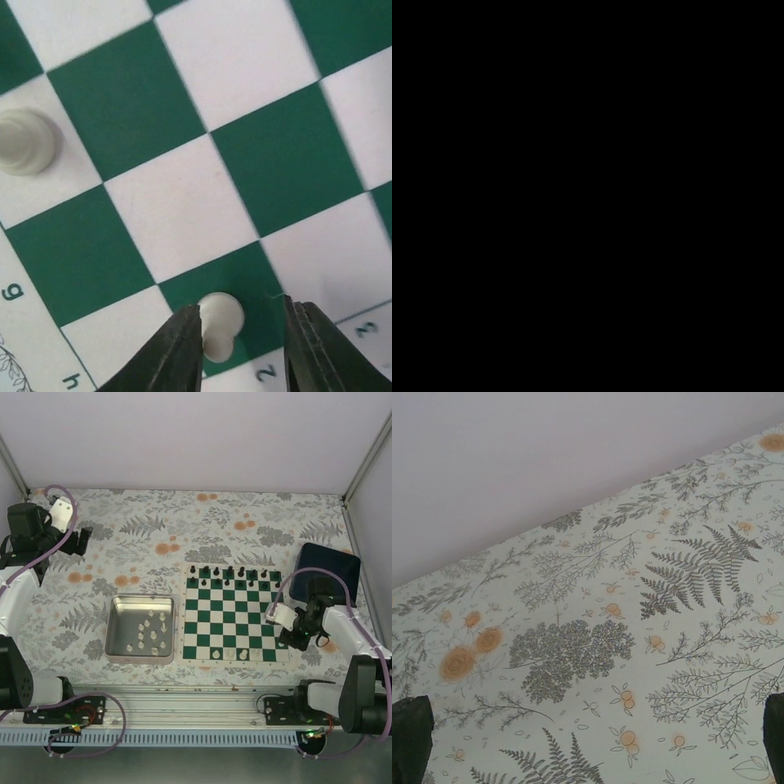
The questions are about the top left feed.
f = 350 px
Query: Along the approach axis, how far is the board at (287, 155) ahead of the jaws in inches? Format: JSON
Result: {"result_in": 1.3}
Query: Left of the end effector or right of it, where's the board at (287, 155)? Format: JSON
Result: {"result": "right"}
